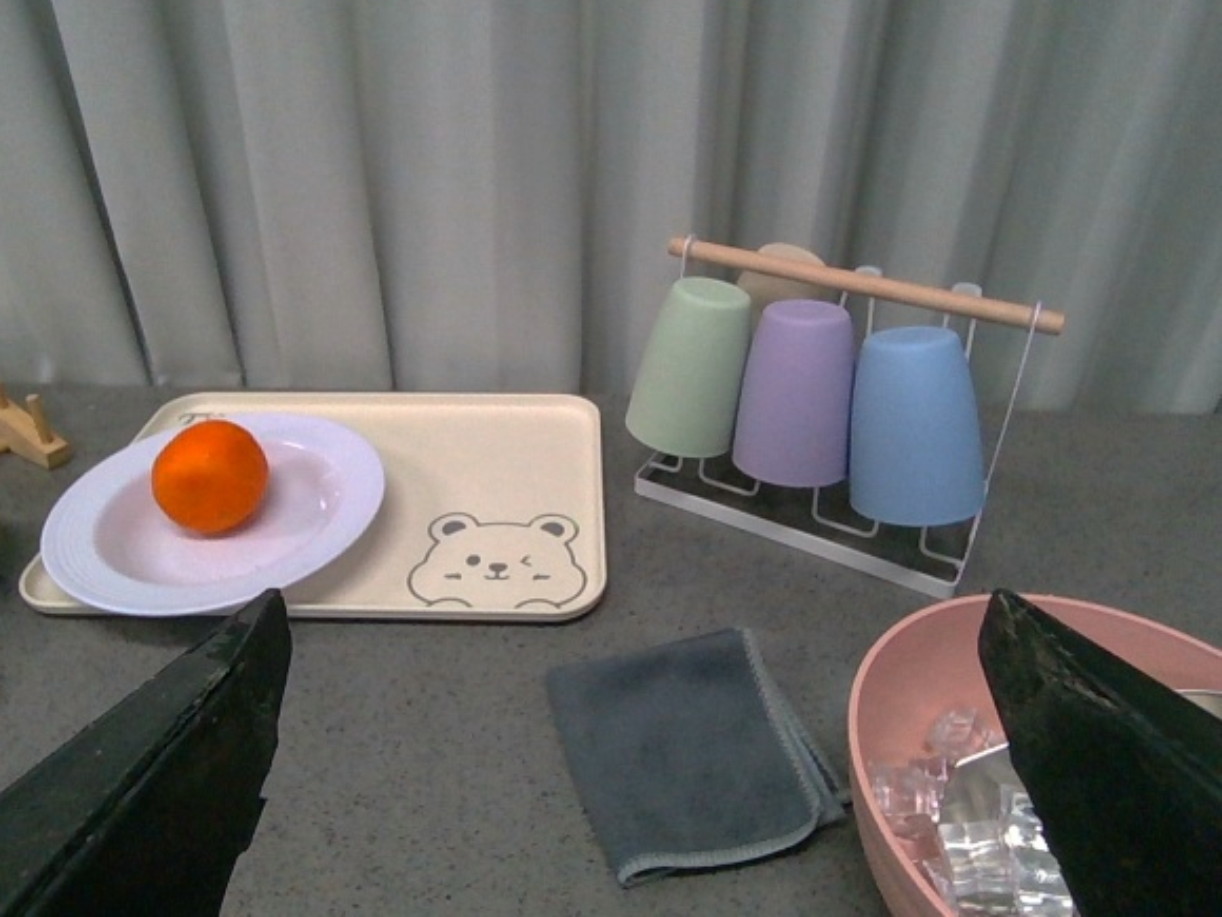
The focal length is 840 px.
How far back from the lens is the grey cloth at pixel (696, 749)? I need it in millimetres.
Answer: It's about 428 mm away.
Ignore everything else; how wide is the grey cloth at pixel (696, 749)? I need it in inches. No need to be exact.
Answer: 5 in, roughly.
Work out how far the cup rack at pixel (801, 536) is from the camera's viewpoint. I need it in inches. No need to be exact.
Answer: The depth is 23 in.
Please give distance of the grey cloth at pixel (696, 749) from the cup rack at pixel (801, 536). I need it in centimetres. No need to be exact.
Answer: Around 20 cm.
